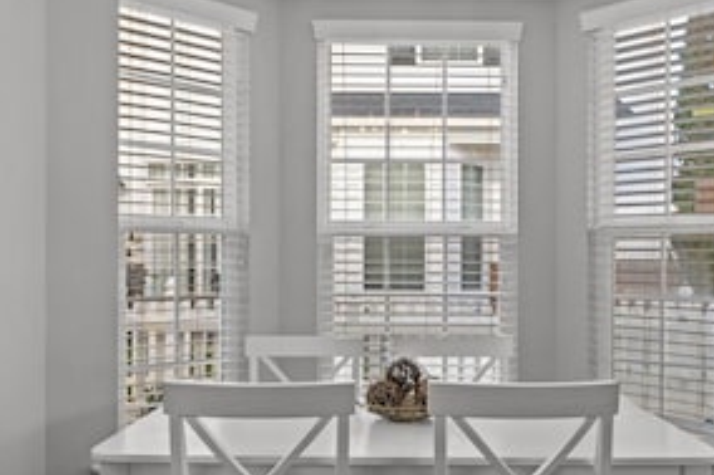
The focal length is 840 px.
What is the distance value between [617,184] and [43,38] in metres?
2.33

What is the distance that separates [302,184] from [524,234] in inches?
40.3

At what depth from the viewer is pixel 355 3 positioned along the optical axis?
3807mm

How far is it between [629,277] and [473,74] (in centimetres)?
113

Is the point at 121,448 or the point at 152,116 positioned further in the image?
the point at 152,116

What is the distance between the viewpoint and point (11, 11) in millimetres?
2832

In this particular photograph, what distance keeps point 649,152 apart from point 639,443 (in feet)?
5.44

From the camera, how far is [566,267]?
3726 mm

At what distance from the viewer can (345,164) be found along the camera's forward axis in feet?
12.5

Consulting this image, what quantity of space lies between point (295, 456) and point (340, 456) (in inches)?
4.6

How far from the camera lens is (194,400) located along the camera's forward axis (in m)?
1.88

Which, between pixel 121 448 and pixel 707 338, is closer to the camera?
pixel 121 448

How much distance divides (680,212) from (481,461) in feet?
5.89

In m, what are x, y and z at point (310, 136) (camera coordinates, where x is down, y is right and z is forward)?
(-0.45, -0.20, 3.82)

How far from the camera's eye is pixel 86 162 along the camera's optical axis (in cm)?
318

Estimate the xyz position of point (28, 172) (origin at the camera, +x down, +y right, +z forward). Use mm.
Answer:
(-221, -1117, 2946)

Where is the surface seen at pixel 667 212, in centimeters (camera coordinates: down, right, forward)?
(-10, 127, 340)

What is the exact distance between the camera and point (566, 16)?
3.76m

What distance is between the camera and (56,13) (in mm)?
3115

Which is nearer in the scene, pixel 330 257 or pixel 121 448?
pixel 121 448

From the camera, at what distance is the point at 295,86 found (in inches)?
151
